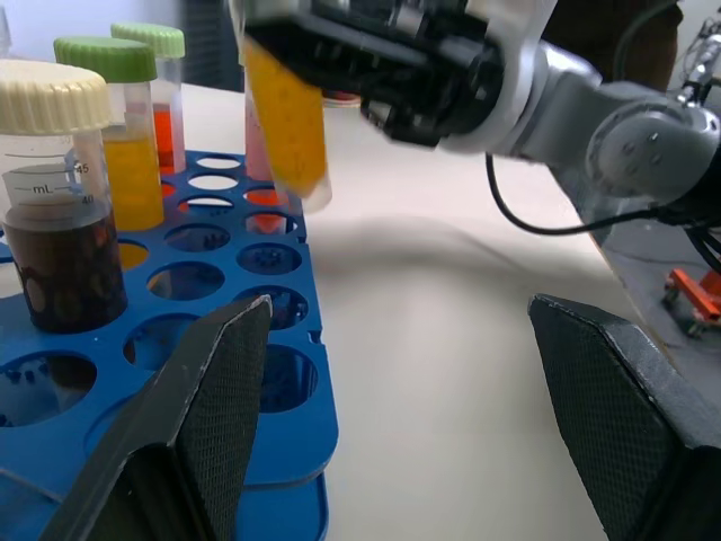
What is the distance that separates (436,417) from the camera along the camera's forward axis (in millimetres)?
186

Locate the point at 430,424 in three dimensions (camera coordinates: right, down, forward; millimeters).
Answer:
(29, 62, 182)

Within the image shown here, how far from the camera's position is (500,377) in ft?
0.69

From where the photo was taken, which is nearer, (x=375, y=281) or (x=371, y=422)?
(x=371, y=422)

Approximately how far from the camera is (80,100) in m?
0.11

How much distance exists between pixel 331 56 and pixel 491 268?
0.650ft

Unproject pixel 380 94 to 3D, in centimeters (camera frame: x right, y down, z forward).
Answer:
(0.7, -6.9, 17.1)

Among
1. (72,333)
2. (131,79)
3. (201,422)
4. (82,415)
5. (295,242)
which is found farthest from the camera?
(295,242)

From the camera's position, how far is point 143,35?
0.709 ft

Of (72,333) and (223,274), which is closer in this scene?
(72,333)

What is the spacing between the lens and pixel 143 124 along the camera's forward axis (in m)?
0.18

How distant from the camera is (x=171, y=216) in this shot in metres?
0.21

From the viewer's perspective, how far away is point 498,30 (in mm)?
199

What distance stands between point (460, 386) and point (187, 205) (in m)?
0.17

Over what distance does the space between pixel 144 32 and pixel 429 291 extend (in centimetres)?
20.4

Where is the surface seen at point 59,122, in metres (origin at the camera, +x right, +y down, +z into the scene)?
(-0.074, -0.037, 0.108)

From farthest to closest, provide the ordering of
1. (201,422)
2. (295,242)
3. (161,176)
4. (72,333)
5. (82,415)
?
(161,176) > (295,242) > (72,333) > (82,415) > (201,422)

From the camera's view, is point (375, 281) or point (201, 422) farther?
point (375, 281)

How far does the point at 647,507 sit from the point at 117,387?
0.12 metres

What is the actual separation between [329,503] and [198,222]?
138 millimetres

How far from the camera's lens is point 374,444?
6.72 inches

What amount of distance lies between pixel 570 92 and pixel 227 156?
0.21 metres

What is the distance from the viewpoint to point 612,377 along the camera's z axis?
0.07 metres
